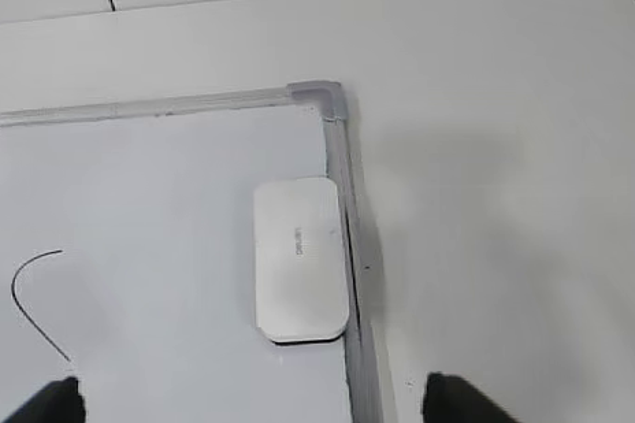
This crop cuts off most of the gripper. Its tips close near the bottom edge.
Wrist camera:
how far do the fingers have to go forward to get to the white eraser
Give it in centimetres.

29.3

The gripper must shift which way to line up with the white eraser, left or right?

right

